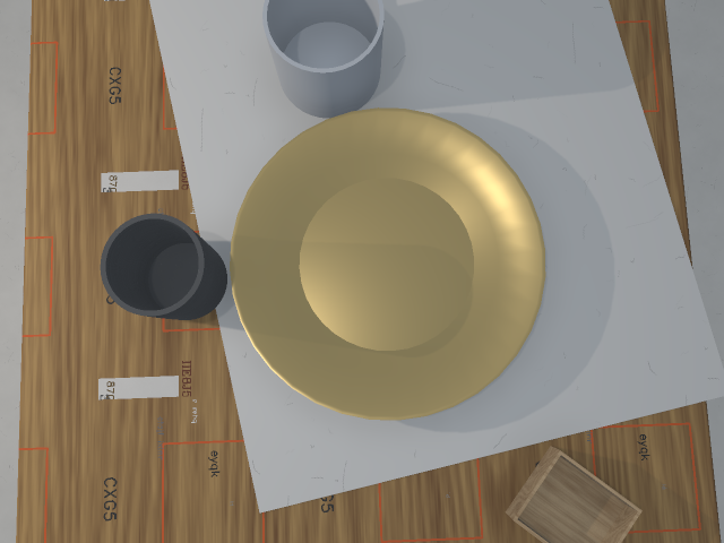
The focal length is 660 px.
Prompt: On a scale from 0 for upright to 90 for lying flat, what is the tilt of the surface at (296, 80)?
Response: 0 deg

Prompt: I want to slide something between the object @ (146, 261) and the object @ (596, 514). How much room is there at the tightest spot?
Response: 26.6 cm

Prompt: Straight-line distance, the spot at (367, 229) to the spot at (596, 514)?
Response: 27.3 cm

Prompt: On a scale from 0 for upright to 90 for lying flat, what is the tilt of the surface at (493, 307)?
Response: 67 deg

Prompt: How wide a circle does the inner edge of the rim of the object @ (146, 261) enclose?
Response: 6.0 cm

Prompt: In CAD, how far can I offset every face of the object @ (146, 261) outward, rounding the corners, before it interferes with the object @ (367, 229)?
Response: 0.6 cm

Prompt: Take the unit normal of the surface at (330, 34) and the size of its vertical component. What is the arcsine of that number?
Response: 90 deg

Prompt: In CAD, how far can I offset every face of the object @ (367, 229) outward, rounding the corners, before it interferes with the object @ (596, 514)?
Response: 6.7 cm

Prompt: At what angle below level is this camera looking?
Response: 83 deg

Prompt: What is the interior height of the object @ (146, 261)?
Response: 8.0 cm

